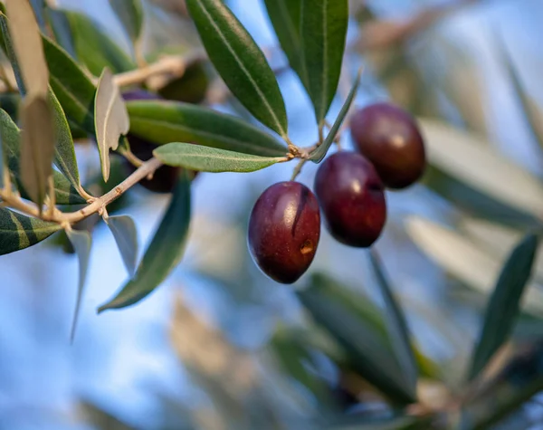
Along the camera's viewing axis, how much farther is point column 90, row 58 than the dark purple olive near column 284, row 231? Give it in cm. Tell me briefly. Point column 90, row 58 is farther by 6.2 centimeters.
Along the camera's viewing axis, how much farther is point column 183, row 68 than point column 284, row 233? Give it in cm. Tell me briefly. Point column 183, row 68 is farther by 8.6 centimeters.
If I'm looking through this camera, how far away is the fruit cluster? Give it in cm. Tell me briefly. Somewhere near 20.6 centimeters.
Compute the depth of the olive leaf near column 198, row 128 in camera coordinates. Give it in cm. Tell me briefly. I'd estimate 21.3 centimeters.
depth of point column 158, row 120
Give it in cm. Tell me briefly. Point column 158, row 120 sits about 21.3 centimeters away.
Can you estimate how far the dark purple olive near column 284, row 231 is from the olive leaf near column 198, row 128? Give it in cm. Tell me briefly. They're about 3.8 centimeters apart.
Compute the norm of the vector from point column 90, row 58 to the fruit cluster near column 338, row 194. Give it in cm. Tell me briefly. It's about 8.4 centimeters.
